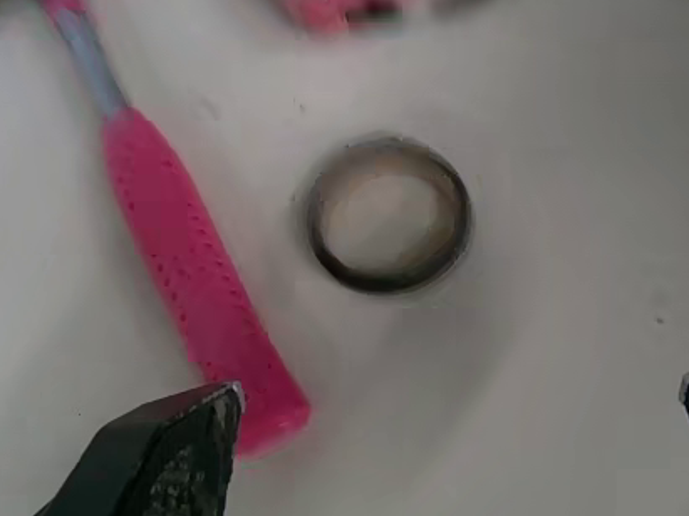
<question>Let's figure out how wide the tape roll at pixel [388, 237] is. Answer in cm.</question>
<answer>Around 4.2 cm</answer>
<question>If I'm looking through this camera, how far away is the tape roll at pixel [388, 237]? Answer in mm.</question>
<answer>Around 170 mm</answer>
